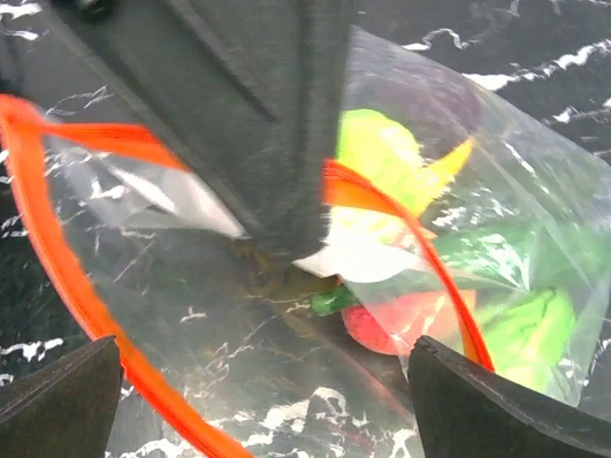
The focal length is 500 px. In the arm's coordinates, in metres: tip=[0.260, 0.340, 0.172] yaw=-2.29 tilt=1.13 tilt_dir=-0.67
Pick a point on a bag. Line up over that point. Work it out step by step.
Bag: at (243, 333)
Spot straight below the gripper: (288, 377)
Offset right in the image: about -0.028 m
Offset up in the image: about 0.027 m
Image right, in the arm's axes = (cos(yaw), sin(yaw)) = (cos(-2.29), sin(-2.29)) = (-0.659, -0.752)
Image up, in the arm's axes = (-sin(yaw), cos(yaw)) = (0.752, -0.659)
Move = offset right * image right + offset up * image up = -0.028 * (-0.659, -0.752) + 0.027 * (0.752, -0.659) = (0.039, 0.003) m
Goal = tip + move = (0.260, 0.340) + (0.039, 0.003) = (0.299, 0.343) m
Distance to move = sqrt(0.039^2 + 0.003^2) = 0.039 m
Lined up before moving (within 0.02 m)? 0.039 >= 0.02, so no
